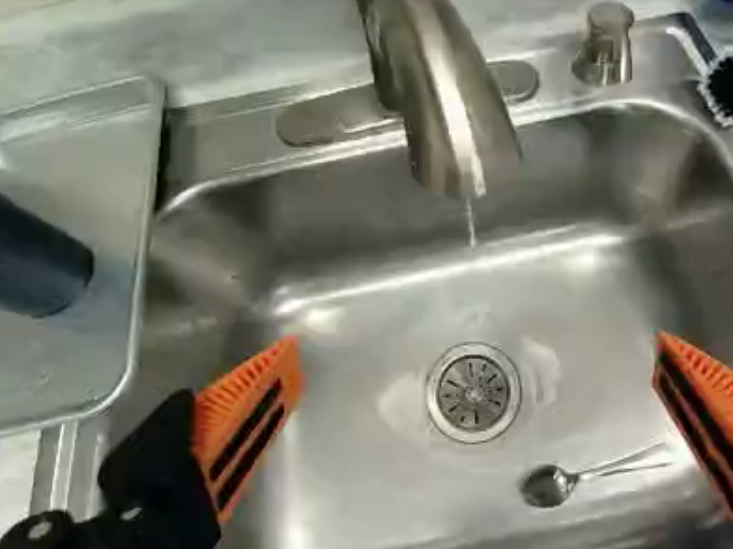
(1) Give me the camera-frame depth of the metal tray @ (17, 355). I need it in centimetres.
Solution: That's 42.6 centimetres.
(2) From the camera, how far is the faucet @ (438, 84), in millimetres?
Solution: It's about 182 millimetres away.
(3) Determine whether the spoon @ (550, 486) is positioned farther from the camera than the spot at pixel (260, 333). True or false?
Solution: false
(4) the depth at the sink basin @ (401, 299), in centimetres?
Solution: Its depth is about 57.7 centimetres.
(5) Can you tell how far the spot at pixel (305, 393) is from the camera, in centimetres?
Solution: 57.5 centimetres from the camera.
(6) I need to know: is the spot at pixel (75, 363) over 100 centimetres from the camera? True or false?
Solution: false
